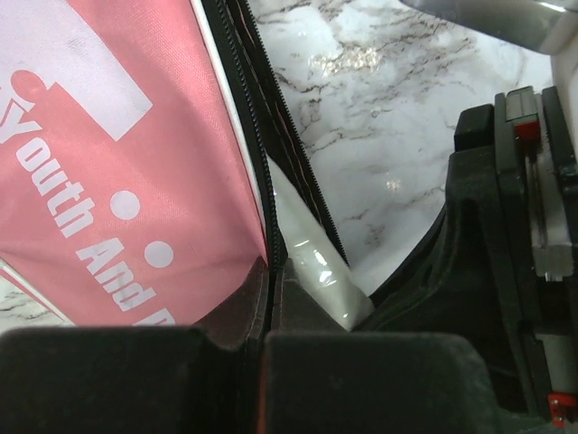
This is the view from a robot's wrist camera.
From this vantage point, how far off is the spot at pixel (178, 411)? Depth: 3cm.
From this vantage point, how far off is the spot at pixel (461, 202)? Depth: 9cm.
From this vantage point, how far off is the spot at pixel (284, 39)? Depth: 18cm.
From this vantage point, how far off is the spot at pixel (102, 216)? Depth: 15cm.
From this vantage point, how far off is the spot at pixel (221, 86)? Depth: 12cm.
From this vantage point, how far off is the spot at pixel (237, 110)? Depth: 11cm.
